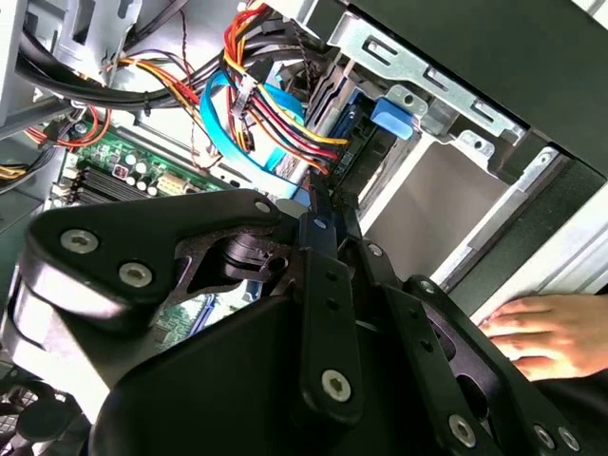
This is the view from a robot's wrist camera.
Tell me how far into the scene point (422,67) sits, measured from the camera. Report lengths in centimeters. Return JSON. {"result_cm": 13.2}
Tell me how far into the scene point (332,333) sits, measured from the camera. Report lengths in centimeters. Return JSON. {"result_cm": 7.4}
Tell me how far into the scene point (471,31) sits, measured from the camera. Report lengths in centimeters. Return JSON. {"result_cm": 12.3}
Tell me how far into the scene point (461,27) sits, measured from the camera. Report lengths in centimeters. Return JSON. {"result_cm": 12.3}
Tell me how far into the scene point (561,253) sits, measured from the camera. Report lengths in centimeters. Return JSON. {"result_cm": 37.6}
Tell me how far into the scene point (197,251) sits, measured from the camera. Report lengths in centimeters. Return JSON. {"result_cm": 9.2}
